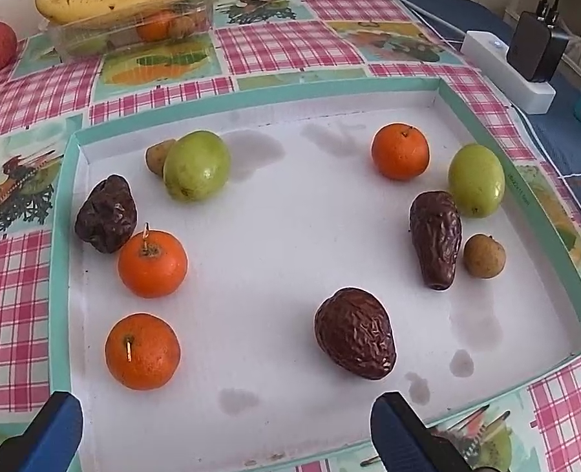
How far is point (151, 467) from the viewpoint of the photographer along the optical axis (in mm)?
152

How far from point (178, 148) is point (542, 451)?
27.5 cm

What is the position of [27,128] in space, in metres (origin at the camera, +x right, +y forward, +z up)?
(-0.225, 0.285, 0.104)

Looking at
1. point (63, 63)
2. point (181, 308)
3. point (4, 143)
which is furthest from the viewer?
point (63, 63)

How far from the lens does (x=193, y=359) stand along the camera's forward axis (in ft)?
0.606

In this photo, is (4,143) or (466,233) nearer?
(466,233)

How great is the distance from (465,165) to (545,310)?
0.104 meters

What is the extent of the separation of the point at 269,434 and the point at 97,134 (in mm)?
224

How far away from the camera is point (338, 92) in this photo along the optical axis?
28.5 cm

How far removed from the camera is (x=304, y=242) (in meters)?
0.228

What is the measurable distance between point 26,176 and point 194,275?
175 millimetres

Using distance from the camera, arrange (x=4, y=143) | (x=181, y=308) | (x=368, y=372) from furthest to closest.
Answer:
(x=4, y=143), (x=181, y=308), (x=368, y=372)

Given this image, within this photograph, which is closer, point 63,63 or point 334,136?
point 334,136

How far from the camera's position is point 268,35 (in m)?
0.373

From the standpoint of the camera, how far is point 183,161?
0.220 meters

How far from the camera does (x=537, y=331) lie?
20.5 cm

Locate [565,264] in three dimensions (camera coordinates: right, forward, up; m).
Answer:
(0.175, 0.206, -0.010)

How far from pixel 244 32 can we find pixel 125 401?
1.209 ft

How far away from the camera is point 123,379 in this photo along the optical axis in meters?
0.159

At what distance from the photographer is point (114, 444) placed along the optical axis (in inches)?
6.16

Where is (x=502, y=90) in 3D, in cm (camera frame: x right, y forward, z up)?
(22.8, 35.7, 15.8)

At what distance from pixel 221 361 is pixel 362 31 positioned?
379 mm

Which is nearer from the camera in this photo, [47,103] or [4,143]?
[4,143]
